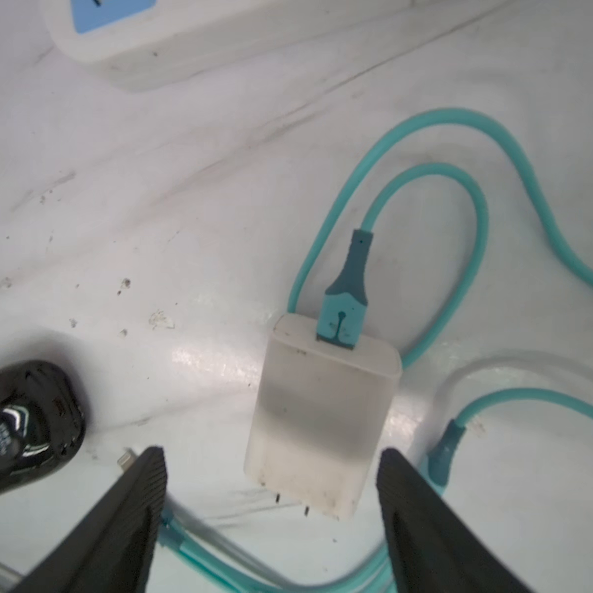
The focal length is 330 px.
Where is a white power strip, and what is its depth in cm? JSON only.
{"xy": [146, 44], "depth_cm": 11.5}
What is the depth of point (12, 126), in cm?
15.7
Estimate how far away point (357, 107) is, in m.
0.121
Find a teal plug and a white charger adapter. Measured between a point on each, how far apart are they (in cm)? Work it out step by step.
Teal plug: pixel (347, 301), depth ≈ 10.7 cm
White charger adapter: pixel (327, 386), depth ≈ 10.4 cm
Difference across the image ≈ 2.6 cm
Depth difference = 10.7 − 10.4 = 0.3 cm
Straight-line distance = √(difference across the image² + depth difference²) = √(2.6² + 0.3²) = 2.6 cm
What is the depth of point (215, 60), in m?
0.127
